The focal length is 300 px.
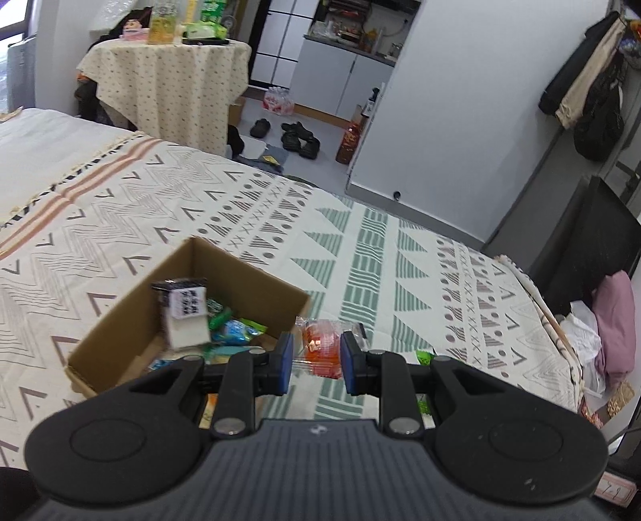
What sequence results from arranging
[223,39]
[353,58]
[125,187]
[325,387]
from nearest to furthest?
[325,387] → [125,187] → [223,39] → [353,58]

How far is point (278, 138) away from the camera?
1916 mm

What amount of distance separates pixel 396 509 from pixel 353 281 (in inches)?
17.69

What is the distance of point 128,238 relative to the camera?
0.40 metres

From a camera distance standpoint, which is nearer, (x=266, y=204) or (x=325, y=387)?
(x=325, y=387)

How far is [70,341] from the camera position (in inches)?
10.00

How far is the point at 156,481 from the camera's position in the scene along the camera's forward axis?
0.04m

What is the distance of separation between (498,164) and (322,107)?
1692 millimetres

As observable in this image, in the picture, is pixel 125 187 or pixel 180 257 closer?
pixel 180 257

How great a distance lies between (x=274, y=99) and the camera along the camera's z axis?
223.8 cm

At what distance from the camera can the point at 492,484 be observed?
0.04m

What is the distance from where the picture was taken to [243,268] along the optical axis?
306 millimetres

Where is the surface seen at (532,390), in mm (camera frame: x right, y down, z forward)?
(377, 217, 390)

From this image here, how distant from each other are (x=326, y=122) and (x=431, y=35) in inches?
61.01

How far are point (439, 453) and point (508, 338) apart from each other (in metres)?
0.55

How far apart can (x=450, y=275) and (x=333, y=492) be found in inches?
22.89

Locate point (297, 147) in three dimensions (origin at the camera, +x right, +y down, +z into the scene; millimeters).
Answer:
(-126, -759, 1795)

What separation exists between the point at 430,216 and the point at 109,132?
1.58 metres

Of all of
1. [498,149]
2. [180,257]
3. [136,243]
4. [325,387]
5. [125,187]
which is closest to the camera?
[180,257]

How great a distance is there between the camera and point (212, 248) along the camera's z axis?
305 mm

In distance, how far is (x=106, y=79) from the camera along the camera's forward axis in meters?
0.56

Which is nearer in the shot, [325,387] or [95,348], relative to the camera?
[95,348]

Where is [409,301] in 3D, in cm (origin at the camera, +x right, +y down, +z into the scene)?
(15.4, 5.7, 48.2)
